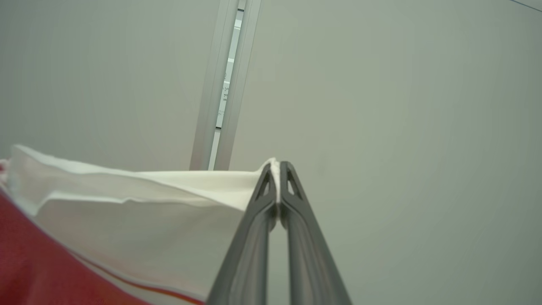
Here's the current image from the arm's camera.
Seen from the camera, point (x=401, y=212) lies at a depth of 0.502 m.
Seen from the camera, the upright metal post seen at (x=209, y=127) lies at a depth of 0.480 m.
Seen from the camera, the pale strip seen at (x=224, y=95) lies at a depth of 0.476 m.
Seen from the camera, point (x=420, y=183) lies at a depth of 0.500 m.
Seen from the camera, point (x=491, y=78) lies at a depth of 0.491 m.
Seen from the camera, point (x=199, y=25) lies at a depth of 0.461 m.
The distance from the camera to point (x=52, y=149) is 0.459 m.
